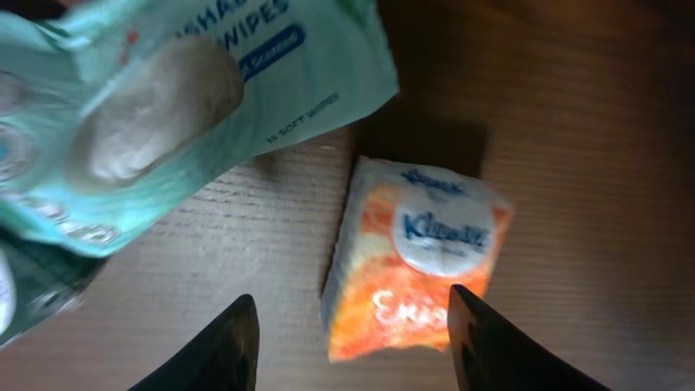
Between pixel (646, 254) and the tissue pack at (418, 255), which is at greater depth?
pixel (646, 254)

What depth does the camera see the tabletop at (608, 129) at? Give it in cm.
14.6

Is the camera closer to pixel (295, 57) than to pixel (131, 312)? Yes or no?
Yes.

